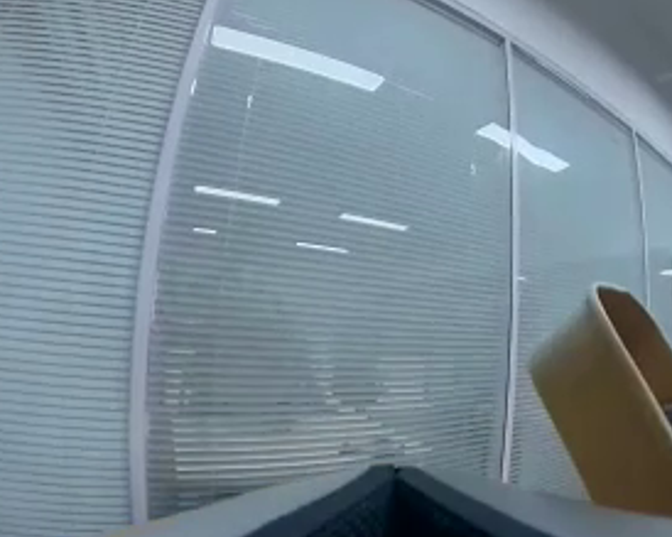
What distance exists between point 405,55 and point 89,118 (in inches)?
38.13

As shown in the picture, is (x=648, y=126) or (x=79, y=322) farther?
(x=648, y=126)

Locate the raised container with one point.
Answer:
(641, 415)

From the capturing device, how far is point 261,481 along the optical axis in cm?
84.5

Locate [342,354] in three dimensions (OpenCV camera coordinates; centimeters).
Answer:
(1.3, 22.7, 96.3)

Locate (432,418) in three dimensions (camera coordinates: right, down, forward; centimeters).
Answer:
(28.5, 45.5, 103.6)

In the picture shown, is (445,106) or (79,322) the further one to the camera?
(445,106)

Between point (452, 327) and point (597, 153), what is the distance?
50.70 inches

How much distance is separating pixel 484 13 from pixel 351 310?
4.611 feet

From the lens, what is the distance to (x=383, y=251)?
3.416 feet

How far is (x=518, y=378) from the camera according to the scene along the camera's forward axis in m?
1.166

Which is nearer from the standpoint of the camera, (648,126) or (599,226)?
(599,226)

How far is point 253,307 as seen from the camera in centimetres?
89.8

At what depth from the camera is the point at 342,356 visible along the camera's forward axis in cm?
96.2

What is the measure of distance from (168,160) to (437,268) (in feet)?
2.617

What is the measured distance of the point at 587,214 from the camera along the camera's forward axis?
1.428 meters

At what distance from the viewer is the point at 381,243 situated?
104.0 centimetres

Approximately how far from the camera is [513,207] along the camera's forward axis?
4.088 feet
